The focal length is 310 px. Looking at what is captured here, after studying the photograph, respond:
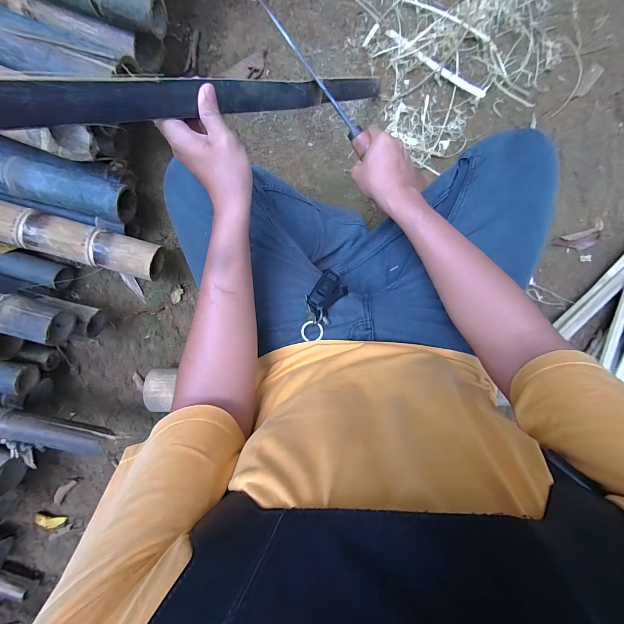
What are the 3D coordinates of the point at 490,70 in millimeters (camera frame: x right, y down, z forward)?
(389, -527, 657)

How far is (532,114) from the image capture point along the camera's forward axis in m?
0.656

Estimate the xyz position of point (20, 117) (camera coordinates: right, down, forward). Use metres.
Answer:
(-0.223, -0.150, 0.242)

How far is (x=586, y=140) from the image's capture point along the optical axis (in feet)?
2.225

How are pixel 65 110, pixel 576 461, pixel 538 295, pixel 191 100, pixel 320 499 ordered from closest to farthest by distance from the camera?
1. pixel 320 499
2. pixel 576 461
3. pixel 65 110
4. pixel 191 100
5. pixel 538 295

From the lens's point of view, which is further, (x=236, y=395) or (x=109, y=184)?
(x=109, y=184)

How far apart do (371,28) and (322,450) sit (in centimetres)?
83.6

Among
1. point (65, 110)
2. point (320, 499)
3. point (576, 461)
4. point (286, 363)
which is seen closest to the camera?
point (320, 499)

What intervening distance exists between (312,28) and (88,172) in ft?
1.807

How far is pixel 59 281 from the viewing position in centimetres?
70.3

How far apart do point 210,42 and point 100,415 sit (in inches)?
34.57

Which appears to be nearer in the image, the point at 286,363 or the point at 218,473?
the point at 218,473

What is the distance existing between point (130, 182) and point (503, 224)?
73.3cm

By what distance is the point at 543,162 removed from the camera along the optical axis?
0.428 metres

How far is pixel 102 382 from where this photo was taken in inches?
29.68

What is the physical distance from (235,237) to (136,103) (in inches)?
5.83

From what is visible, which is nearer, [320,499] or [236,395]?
[320,499]

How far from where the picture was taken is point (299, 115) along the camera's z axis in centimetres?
67.4

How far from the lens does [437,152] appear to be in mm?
677

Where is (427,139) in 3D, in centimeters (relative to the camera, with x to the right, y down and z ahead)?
(25.7, -38.1, 66.9)

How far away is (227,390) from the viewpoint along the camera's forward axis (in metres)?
0.356

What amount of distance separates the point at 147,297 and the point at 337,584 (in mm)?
712

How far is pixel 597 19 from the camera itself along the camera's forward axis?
666mm
